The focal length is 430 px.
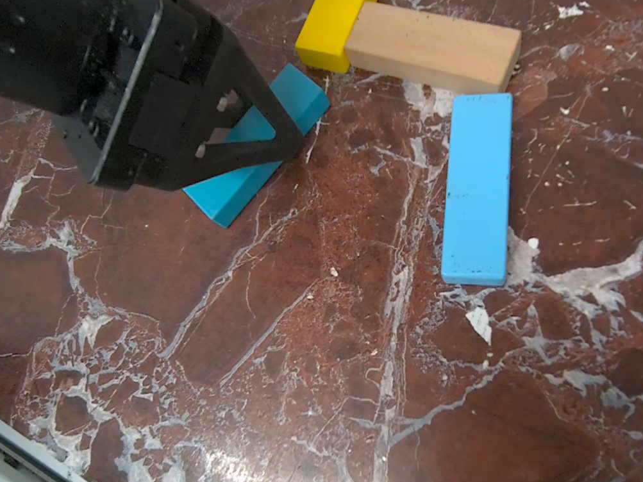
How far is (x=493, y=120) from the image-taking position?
203mm

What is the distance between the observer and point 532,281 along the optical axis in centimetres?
18.7

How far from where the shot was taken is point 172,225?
27.7 cm

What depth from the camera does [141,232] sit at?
0.284 meters

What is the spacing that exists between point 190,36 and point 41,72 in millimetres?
51

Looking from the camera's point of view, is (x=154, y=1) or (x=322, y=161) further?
(x=322, y=161)

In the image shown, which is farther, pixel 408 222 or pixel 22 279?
pixel 22 279

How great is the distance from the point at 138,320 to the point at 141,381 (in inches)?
1.27

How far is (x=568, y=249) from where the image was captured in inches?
7.27

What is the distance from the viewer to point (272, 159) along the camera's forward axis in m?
0.242

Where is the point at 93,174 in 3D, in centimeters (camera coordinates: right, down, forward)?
(-7.9, -2.1, 17.1)

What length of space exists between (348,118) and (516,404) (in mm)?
168

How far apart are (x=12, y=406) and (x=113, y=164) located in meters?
0.194

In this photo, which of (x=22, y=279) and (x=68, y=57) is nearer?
(x=68, y=57)

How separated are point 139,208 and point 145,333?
0.243ft

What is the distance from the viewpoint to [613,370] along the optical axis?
16.2 centimetres

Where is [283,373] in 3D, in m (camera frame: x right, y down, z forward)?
(-0.018, 0.064, 0.222)

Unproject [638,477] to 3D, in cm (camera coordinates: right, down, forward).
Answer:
(12.6, 8.8, 14.8)

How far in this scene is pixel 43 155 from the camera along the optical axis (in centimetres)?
33.8

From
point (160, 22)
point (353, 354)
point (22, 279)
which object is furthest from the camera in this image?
point (22, 279)

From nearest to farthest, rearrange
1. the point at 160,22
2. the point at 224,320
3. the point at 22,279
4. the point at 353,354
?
the point at 160,22 < the point at 353,354 < the point at 224,320 < the point at 22,279

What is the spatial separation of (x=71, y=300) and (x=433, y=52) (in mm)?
251

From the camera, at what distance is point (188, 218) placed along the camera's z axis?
0.901 ft
